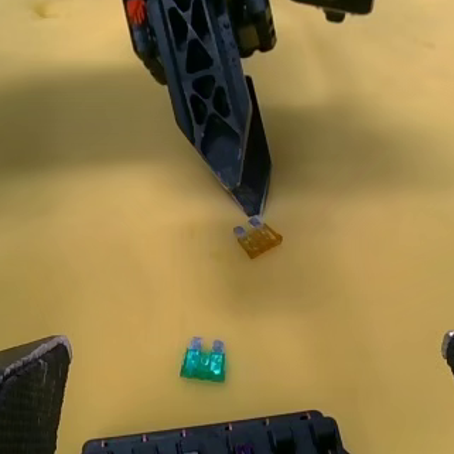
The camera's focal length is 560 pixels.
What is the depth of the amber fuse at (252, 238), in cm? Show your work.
Physical size ≈ 1.8 cm
Endpoints: (241, 245), (272, 227)
Size in the image = √((272 − 241)² + (245 − 227)²) = 36 px
Distance = focal length × physical size ÷ size in the image = 560 × 1.8 ÷ 36 = 28.0 cm
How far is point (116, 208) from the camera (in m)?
0.27
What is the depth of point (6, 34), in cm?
32.7
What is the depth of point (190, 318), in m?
0.24
